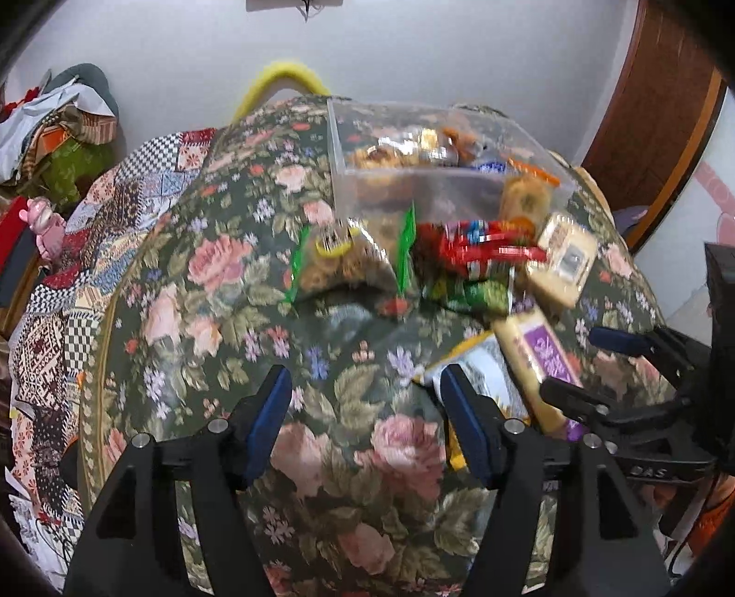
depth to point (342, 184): 0.201 m
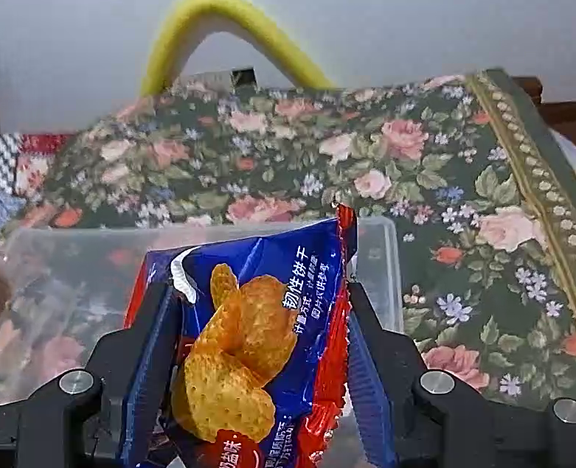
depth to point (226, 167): 0.489 m
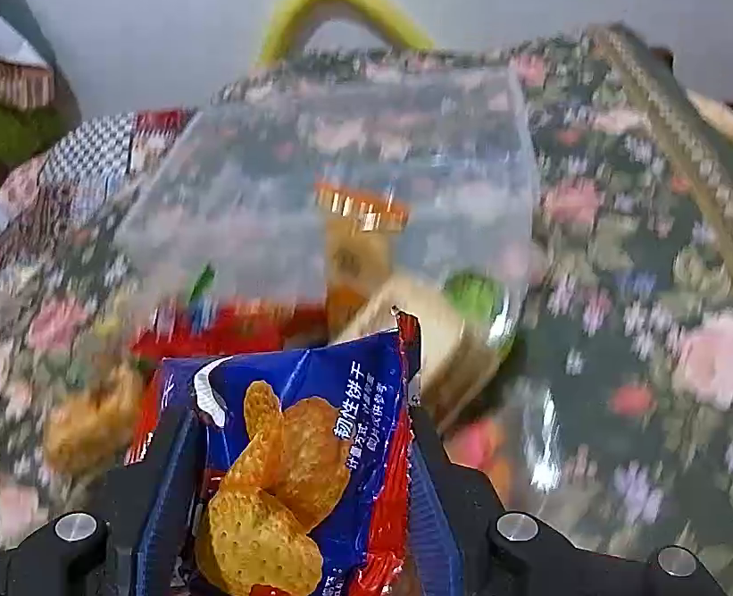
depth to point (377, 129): 0.432 m
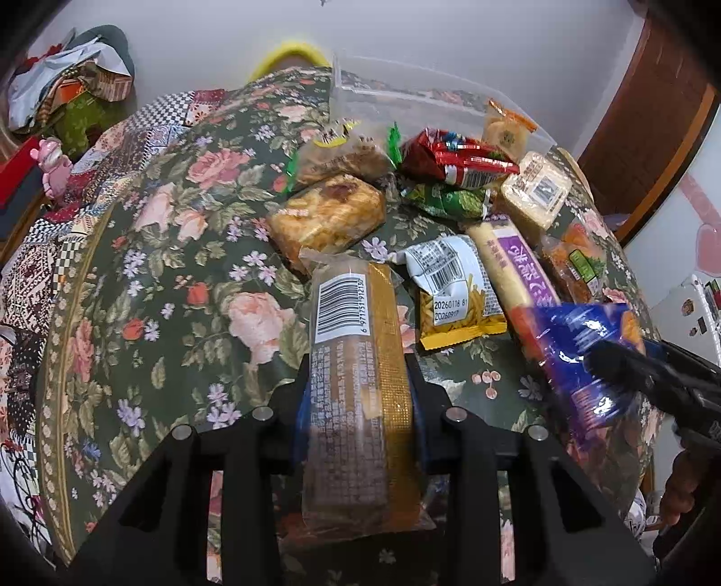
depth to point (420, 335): 0.149 m
